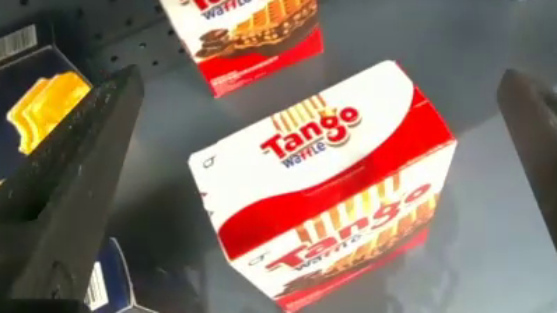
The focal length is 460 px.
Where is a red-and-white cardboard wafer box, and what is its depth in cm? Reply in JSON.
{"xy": [319, 182], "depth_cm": 17.4}
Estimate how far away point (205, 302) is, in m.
0.294
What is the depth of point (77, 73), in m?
0.315
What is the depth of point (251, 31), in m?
0.331
